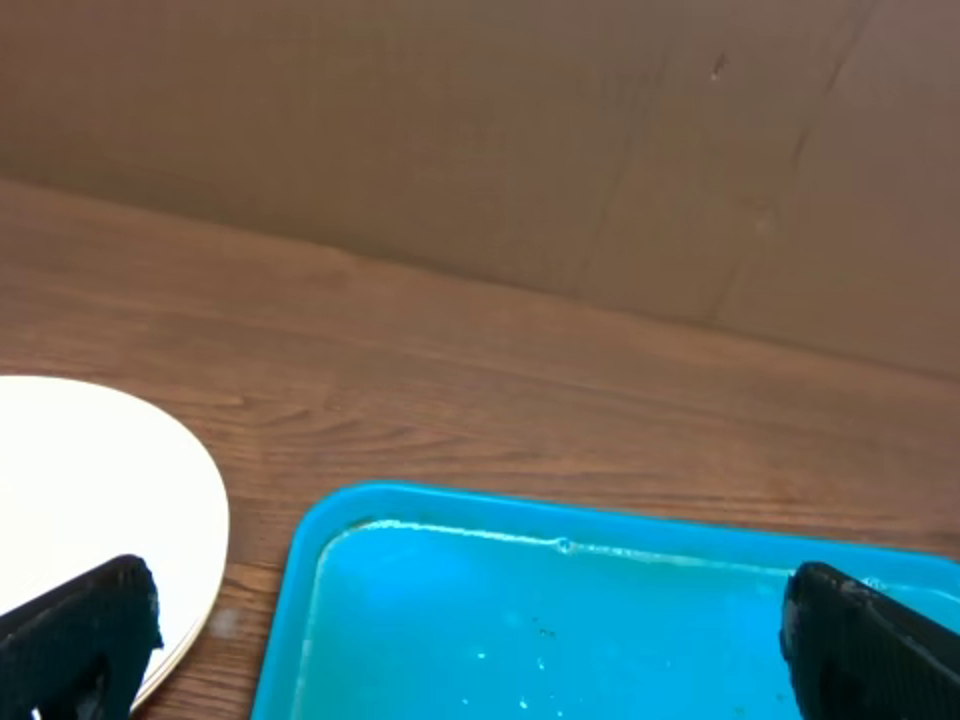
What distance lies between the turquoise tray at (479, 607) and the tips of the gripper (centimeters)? Approximately 21.3 centimeters
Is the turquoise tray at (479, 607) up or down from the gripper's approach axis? Down
